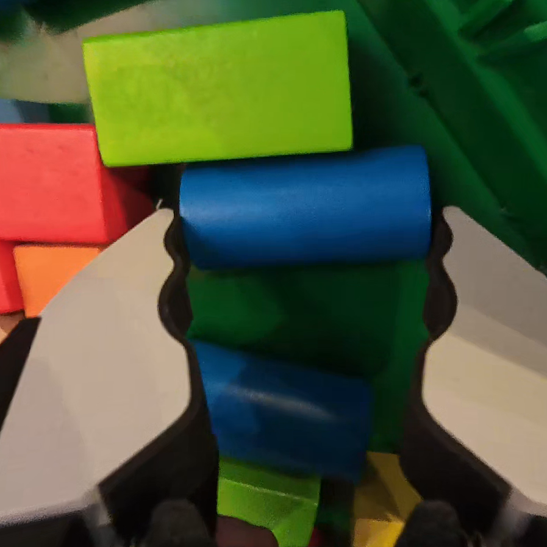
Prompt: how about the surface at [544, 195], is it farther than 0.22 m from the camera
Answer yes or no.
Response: no

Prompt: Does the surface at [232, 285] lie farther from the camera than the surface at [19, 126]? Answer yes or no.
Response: yes

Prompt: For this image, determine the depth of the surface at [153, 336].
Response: roughly 0.087 m

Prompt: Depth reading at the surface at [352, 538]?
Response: roughly 0.144 m

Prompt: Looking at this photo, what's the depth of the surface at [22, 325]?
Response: roughly 0.091 m

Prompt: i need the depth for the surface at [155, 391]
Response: roughly 0.077 m

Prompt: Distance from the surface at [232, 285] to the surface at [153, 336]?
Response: roughly 0.072 m

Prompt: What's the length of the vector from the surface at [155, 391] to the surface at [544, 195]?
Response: roughly 0.085 m

